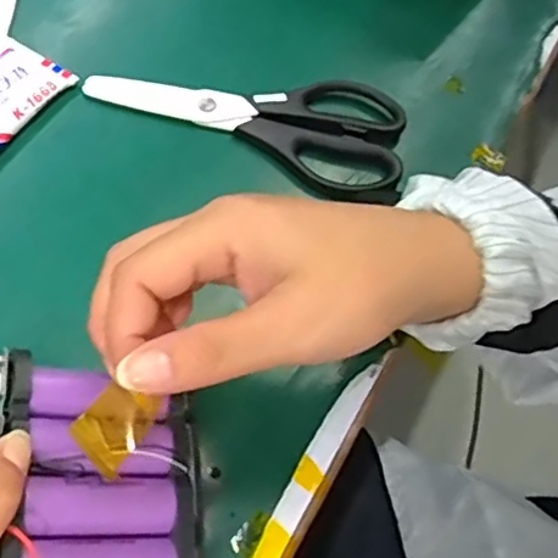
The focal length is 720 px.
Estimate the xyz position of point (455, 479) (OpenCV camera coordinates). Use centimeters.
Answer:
(12.7, 14.3, 57.3)

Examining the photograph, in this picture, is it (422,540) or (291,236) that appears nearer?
(291,236)

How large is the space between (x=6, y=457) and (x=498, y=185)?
8.15 inches

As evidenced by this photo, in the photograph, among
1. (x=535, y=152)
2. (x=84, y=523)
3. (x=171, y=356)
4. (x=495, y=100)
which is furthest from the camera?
(x=535, y=152)

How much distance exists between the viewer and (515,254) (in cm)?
26.3

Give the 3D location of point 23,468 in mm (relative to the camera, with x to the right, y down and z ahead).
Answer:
(-93, 68, 267)

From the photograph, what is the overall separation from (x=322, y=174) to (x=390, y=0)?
177 mm

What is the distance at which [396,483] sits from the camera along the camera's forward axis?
1.804ft

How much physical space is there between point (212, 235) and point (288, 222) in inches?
1.01

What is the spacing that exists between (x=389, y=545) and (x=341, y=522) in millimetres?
34

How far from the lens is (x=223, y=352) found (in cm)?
23.1

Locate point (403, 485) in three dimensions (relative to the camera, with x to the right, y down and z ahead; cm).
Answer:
(8.5, 14.2, 54.6)

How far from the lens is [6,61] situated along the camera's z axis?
40.0cm

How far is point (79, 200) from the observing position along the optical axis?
384 mm

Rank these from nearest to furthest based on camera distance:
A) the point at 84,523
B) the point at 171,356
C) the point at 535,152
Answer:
the point at 171,356
the point at 84,523
the point at 535,152

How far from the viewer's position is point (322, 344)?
236mm

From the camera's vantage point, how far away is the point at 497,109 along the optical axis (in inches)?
18.26

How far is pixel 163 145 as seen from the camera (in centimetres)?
40.6

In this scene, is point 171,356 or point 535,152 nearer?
point 171,356

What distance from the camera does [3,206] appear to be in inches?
14.74

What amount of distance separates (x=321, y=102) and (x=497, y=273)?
22.2cm

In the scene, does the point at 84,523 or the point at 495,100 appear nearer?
the point at 84,523

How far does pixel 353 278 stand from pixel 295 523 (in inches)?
5.73
